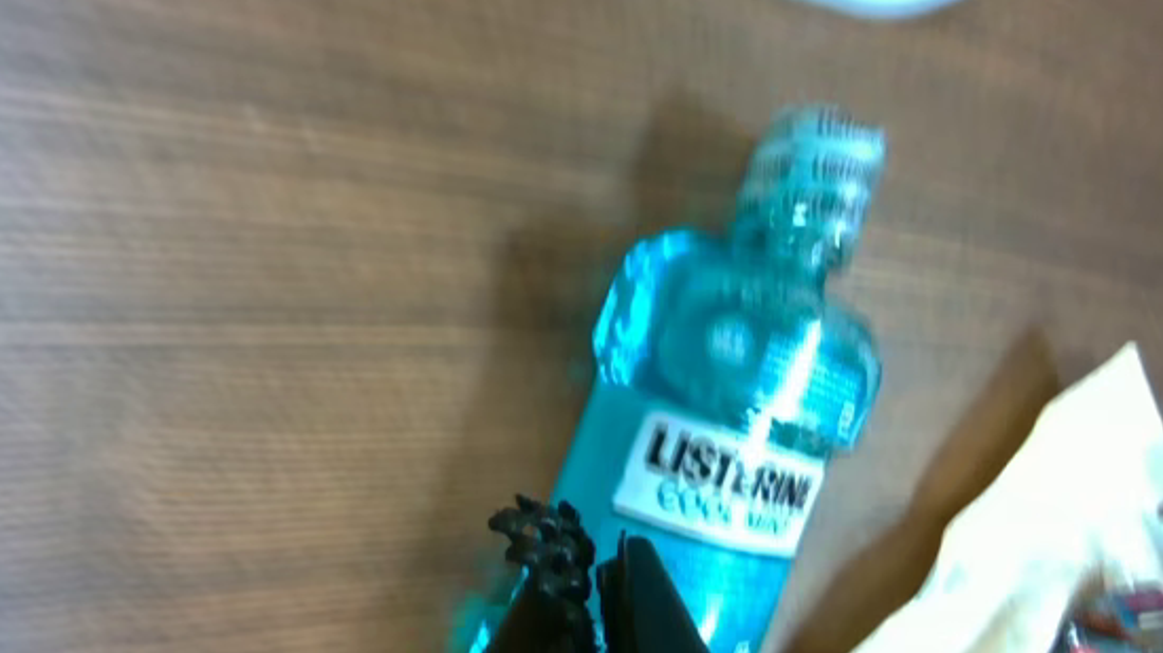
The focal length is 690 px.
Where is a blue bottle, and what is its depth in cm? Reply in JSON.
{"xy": [734, 392], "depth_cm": 14.1}
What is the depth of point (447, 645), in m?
0.17
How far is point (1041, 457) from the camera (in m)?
0.24
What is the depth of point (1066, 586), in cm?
23.5
